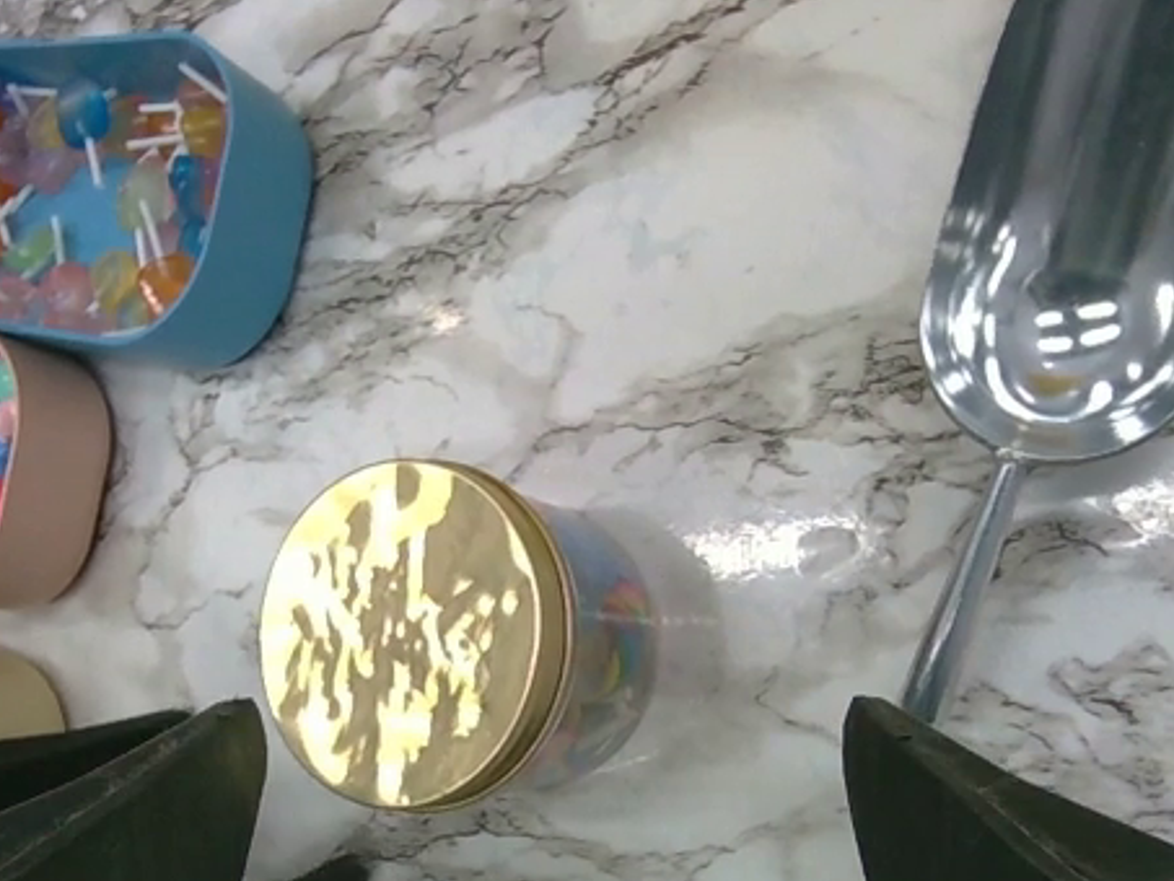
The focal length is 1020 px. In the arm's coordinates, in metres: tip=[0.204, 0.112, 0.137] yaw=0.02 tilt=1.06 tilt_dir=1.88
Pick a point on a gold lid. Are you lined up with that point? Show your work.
Gold lid: pixel (413, 612)
Where the gripper would land, going straight down: (791, 718)
Offset right in the image ≈ -0.068 m
Offset up in the image ≈ 0.026 m
Image right, in the arm's axes = (cos(yaw), sin(yaw)) = (cos(0.02), sin(0.02)) = (1.000, 0.020)
Image up, in the arm's axes = (-sin(yaw), cos(yaw)) = (-0.020, 1.000)
Move = offset right * image right + offset up * image up = -0.068 * (1.000, 0.020) + 0.026 * (-0.020, 1.000) = (-0.069, 0.025) m
Target = tip + move = (0.204, 0.112) + (-0.069, 0.025) = (0.135, 0.137) m
Length of the move = sqrt((-0.069)^2 + 0.025^2) = 0.073 m
Lined up (within 0.02 m)? 0.073 >= 0.02, so no
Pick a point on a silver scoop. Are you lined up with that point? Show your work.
Silver scoop: pixel (1149, 94)
Where the gripper would land, going straight down: (791, 718)
Offset right in the image ≈ 0.088 m
Offset up in the image ≈ 0.115 m
Image right, in the arm's axes = (cos(yaw), sin(yaw)) = (cos(0.02), sin(0.02)) = (1.000, 0.020)
Image up, in the arm's axes = (-sin(yaw), cos(yaw)) = (-0.020, 1.000)
Move = offset right * image right + offset up * image up = 0.088 * (1.000, 0.020) + 0.115 * (-0.020, 1.000) = (0.086, 0.117) m
Target = tip + move = (0.204, 0.112) + (0.086, 0.117) = (0.290, 0.229) m
Length of the move = sqrt(0.086^2 + 0.117^2) = 0.145 m
Lined up (within 0.02 m)? 0.145 >= 0.02, so no
